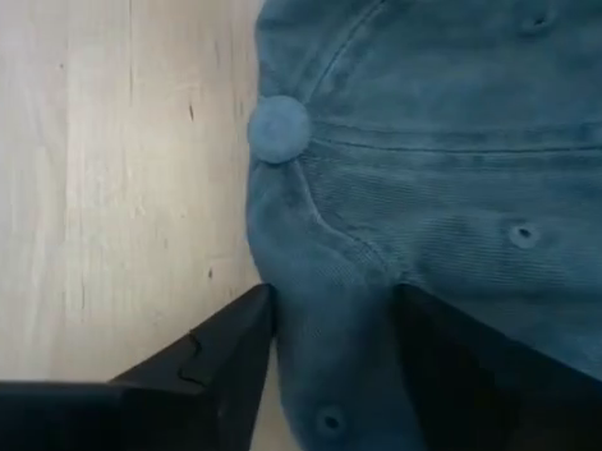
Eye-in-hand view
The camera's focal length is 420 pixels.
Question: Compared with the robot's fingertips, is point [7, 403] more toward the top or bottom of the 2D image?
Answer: Bottom.

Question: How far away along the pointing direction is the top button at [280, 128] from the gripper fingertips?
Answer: ~1.5 cm.

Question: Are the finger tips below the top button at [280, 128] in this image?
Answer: Yes.

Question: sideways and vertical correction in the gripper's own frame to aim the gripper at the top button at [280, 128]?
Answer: Left by 1.4 cm; up by 4.4 cm.

